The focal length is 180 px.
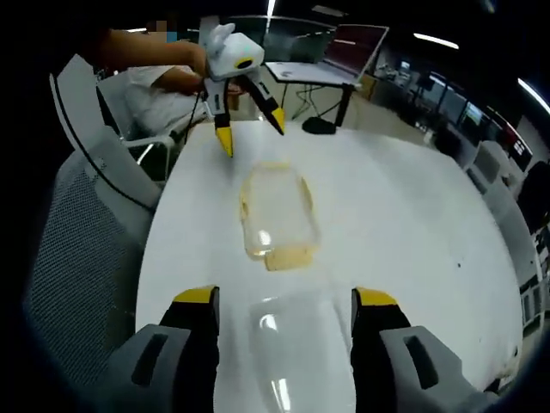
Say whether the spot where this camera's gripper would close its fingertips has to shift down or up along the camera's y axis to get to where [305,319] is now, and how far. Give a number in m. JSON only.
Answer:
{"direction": "down", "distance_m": 0.076}

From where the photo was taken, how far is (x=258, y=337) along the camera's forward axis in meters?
0.168

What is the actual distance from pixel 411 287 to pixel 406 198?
215 mm

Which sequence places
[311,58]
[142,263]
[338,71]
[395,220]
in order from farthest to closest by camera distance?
[311,58] > [338,71] > [395,220] > [142,263]

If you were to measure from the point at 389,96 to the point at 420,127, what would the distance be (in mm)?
1117

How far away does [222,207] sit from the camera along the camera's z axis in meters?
0.278

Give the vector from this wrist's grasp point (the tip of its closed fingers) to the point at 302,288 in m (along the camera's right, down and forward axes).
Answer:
(0.015, 0.044, 0.085)

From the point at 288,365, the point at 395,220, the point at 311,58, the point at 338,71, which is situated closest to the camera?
the point at 288,365

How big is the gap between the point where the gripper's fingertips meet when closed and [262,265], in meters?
0.107

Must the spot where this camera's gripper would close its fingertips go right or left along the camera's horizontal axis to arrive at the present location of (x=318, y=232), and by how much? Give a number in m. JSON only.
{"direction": "right", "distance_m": 0.043}

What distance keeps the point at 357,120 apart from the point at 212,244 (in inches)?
118.72

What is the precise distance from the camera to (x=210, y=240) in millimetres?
240

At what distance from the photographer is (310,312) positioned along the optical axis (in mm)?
193

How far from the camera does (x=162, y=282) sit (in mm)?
190

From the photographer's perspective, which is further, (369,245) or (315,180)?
(315,180)

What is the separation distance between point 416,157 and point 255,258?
25.11 inches

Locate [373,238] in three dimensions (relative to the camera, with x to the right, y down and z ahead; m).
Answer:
(0.150, 0.048, 0.269)

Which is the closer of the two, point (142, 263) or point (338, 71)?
point (142, 263)

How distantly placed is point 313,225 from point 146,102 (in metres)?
0.836

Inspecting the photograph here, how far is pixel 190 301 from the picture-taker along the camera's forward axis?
0.082 meters

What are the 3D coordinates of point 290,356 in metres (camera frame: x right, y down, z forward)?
(0.010, 0.166, 0.156)

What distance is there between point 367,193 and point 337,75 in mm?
461

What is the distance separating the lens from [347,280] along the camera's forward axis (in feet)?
0.730

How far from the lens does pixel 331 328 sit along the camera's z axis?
0.181 m

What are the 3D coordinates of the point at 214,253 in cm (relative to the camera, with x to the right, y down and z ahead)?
(-9.1, 5.9, 22.9)

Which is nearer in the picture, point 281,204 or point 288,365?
point 288,365

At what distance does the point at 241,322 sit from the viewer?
0.178 meters
